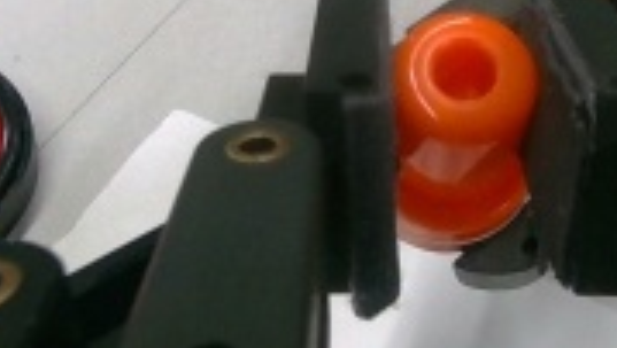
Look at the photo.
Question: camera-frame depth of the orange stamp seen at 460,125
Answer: It's about 0.094 m away.

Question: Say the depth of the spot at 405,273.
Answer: Approximately 0.193 m.

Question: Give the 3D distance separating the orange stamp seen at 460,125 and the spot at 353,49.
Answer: I'd say 0.019 m.

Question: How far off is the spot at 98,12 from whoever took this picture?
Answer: The camera is 0.233 m from the spot at 98,12.

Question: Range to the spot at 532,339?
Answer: It's 0.186 m away.

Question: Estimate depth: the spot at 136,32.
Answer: Close to 0.230 m.

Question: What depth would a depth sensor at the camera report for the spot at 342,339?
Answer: The camera is 0.182 m from the spot at 342,339.

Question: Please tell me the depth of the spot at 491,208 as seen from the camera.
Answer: The depth is 0.101 m.

